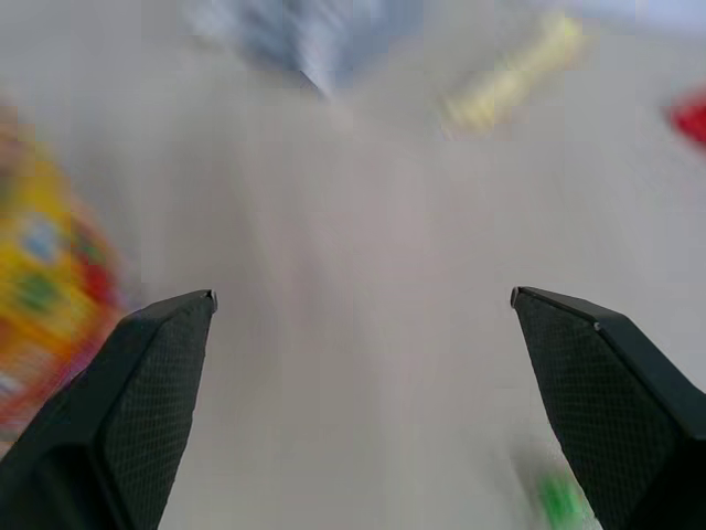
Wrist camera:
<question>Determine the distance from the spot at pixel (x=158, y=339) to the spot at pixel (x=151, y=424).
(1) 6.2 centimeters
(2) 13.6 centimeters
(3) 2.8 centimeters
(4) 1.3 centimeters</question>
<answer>(4)</answer>
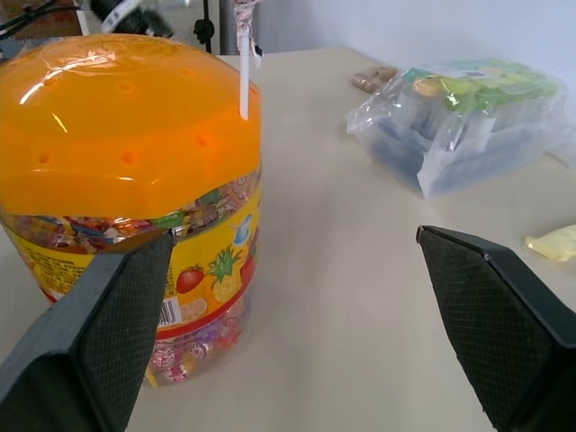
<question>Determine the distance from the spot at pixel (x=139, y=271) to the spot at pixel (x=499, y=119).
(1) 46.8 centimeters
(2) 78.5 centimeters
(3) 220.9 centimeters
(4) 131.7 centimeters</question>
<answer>(1)</answer>
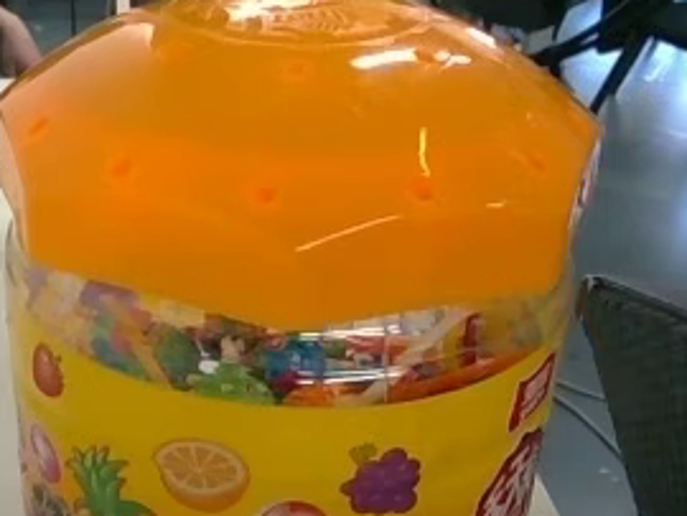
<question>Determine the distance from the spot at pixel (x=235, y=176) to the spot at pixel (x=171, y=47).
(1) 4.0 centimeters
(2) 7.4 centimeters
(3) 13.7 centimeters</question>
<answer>(1)</answer>
